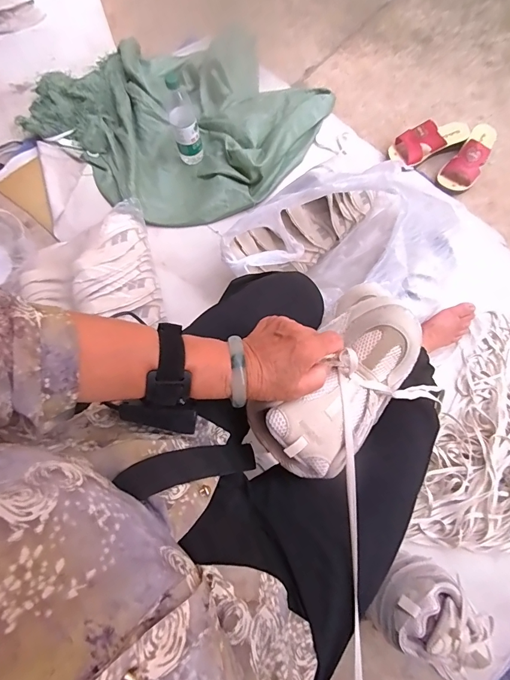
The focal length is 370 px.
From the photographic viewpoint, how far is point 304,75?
1.09 m

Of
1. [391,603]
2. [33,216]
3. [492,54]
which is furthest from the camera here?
[492,54]

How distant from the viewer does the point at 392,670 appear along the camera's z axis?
0.68 meters

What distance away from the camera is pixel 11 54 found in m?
1.18

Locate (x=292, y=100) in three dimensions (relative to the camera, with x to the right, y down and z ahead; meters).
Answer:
(0.101, -0.644, 1.002)

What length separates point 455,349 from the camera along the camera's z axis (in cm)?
83.6

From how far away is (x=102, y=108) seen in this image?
0.99 meters

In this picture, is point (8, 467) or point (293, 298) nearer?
point (8, 467)

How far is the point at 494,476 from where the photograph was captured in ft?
2.35

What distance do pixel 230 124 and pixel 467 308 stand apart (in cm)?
70.6

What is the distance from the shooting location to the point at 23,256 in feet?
2.56

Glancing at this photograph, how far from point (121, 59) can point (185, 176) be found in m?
0.38

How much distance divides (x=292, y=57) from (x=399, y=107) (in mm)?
354

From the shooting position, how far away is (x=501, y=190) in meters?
0.99

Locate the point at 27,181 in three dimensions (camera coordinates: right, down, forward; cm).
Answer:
(-61.5, -42.8, 100.6)

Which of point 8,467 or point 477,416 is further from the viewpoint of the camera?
point 477,416

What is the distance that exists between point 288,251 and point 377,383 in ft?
1.38

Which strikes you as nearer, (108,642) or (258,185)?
(108,642)

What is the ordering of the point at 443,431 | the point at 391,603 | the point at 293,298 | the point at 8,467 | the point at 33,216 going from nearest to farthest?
1. the point at 8,467
2. the point at 293,298
3. the point at 391,603
4. the point at 443,431
5. the point at 33,216

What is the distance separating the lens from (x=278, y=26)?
1.14 m

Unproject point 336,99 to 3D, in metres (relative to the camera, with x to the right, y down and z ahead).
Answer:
(0.228, -0.675, 1.045)

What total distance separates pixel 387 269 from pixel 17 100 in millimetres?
1158

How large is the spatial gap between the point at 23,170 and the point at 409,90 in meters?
1.12
